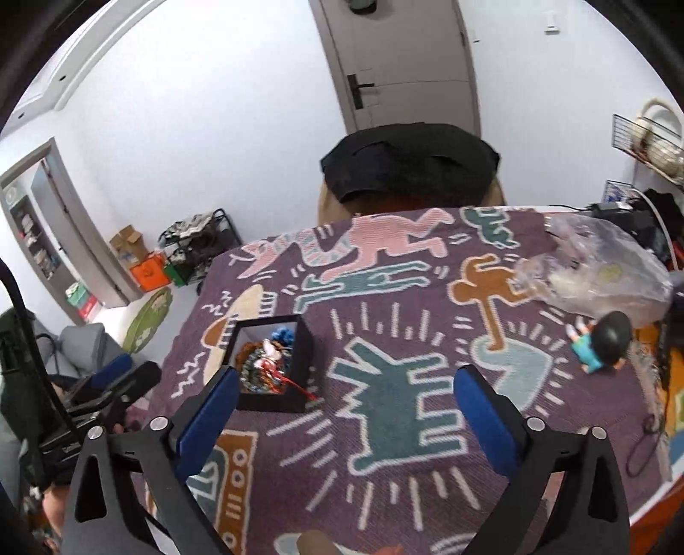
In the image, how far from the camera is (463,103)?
1.219 m

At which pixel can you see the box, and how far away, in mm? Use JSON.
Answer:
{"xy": [274, 401], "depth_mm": 276}

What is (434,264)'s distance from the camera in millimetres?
428

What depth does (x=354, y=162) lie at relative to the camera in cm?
63.1

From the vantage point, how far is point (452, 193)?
1.902 feet

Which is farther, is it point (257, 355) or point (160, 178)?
point (160, 178)

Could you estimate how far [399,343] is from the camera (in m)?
0.337

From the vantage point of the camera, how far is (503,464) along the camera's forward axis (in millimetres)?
61

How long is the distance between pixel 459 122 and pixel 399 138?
1.141 m

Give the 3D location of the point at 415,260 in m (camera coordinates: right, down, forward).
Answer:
(0.121, -0.058, 0.447)

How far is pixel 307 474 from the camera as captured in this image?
0.781 feet

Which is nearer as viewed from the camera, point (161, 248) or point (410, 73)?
point (410, 73)

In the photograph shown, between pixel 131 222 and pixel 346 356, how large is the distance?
101.42 inches

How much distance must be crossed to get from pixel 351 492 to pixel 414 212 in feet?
1.575

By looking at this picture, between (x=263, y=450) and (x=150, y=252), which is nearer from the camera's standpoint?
(x=263, y=450)

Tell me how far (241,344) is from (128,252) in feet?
8.082

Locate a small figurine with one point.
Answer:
[603,342]

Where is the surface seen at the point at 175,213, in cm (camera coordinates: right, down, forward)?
(-140.9, -66.2, 176.6)

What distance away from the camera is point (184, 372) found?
0.377 meters
